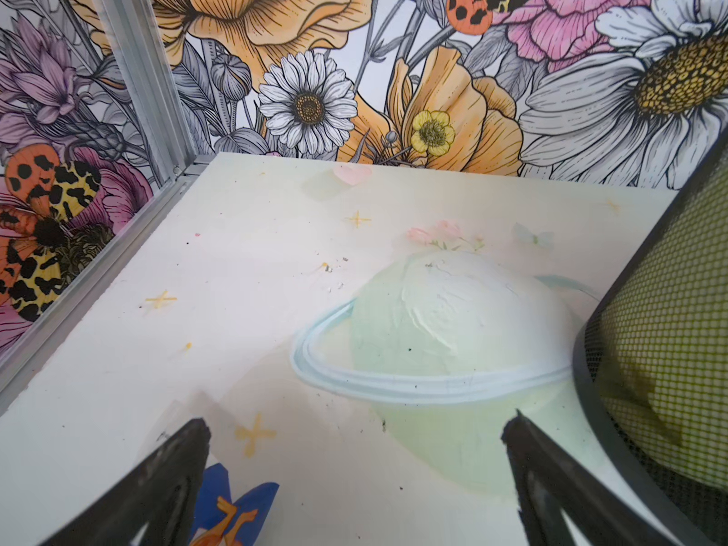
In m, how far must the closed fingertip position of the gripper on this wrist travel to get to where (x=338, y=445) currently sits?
0.096

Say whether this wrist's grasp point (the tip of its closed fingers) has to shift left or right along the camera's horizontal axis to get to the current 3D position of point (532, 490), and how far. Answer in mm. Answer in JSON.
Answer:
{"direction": "right", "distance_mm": 47}

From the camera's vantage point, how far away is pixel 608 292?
8.73 inches

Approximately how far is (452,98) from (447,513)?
0.383 meters

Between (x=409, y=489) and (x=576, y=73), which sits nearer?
(x=409, y=489)

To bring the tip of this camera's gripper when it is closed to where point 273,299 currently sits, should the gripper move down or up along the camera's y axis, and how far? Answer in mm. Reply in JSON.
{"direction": "up", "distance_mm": 28}

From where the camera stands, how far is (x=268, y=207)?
1.116 ft

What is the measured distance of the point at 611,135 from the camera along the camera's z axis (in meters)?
0.387

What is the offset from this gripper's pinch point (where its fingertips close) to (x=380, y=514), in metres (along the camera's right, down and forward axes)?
(0.009, 0.068, 0.063)

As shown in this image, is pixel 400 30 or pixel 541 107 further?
pixel 541 107

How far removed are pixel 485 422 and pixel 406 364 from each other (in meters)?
0.059

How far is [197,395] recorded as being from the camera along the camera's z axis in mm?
197

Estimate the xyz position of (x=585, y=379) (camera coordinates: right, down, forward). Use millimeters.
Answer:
(155, 69, 217)

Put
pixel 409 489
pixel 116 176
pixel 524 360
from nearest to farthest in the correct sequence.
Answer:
1. pixel 409 489
2. pixel 524 360
3. pixel 116 176

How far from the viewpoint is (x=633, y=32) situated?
0.318 m

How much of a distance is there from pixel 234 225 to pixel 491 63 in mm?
332

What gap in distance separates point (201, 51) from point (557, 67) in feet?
1.346

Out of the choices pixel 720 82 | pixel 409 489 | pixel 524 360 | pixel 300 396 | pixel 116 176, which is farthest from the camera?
pixel 720 82

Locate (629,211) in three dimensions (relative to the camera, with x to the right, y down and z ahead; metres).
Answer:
(0.318, -0.069, 0.367)

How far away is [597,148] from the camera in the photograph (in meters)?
0.398

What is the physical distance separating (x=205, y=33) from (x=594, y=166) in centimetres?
51.2

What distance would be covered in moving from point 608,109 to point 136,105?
0.545 metres

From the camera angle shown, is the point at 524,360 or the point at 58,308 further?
the point at 58,308

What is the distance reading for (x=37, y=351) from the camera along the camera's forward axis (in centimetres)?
23.4

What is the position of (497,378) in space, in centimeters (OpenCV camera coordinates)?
(9.2, 6.8, 21.5)

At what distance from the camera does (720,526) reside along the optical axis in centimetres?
15.4

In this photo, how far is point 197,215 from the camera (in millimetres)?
330
